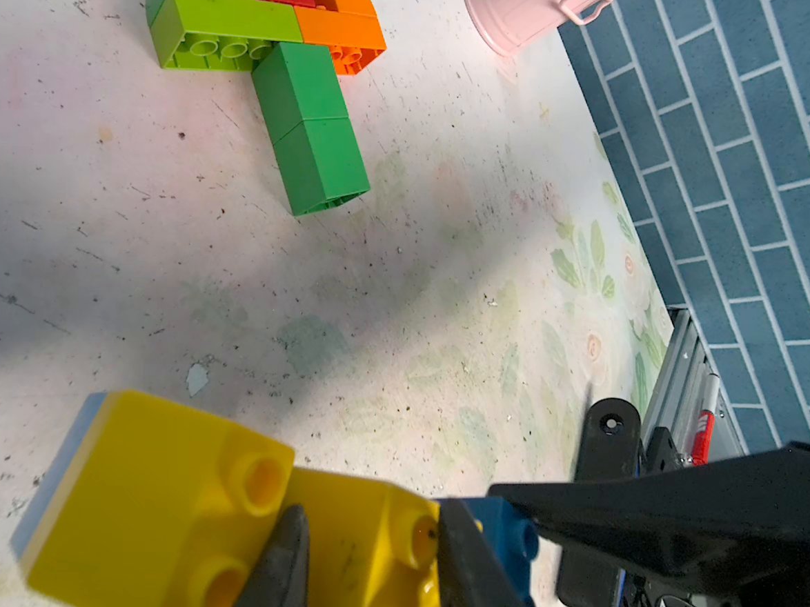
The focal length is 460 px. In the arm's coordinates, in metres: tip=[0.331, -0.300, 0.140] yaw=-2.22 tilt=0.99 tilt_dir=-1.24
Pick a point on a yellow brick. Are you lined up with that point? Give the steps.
Yellow brick: at (363, 553)
Where the gripper would land, going straight down: (372, 508)
Offset right in the image ~ -0.009 m
Offset up in the image ~ -0.004 m
Image right, in the arm's axes = (cos(yaw), sin(yaw)) = (cos(-2.22), sin(-2.22)) = (-0.605, -0.797)
Image up, in the arm's axes = (-sin(yaw), cos(yaw)) = (0.797, -0.605)
Move = offset right * image right + offset up * image up = -0.009 * (-0.605, -0.797) + (-0.004) * (0.797, -0.605) = (0.002, 0.010) m
Goal = tip + move = (0.331, -0.300) + (0.002, 0.010) = (0.333, -0.290) m
Distance to move = sqrt(0.002**2 + 0.010**2) = 0.010 m
Lined up (within 0.02 m)? 0.010 < 0.02, so yes
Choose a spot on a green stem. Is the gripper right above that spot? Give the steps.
Green stem: at (311, 122)
Where the gripper would land, going straight down: (372, 508)
Offset right in the image ~ 0.042 m, after correcting for the viewing angle (in raw pixels, the point is left of the landing spot)
Offset up in the image ~ 0.145 m
Image right, in the arm's axes = (cos(yaw), sin(yaw)) = (cos(-2.22), sin(-2.22)) = (-0.605, -0.797)
Image up, in the arm's axes = (-sin(yaw), cos(yaw)) = (0.797, -0.605)
Move = offset right * image right + offset up * image up = 0.042 * (-0.605, -0.797) + 0.145 * (0.797, -0.605) = (0.090, -0.121) m
Goal = tip + move = (0.331, -0.300) + (0.090, -0.121) = (0.421, -0.421) m
Distance to move = sqrt(0.090**2 + (-0.121)**2) = 0.151 m
Lined up (within 0.02 m)? 0.151 >= 0.02, so no
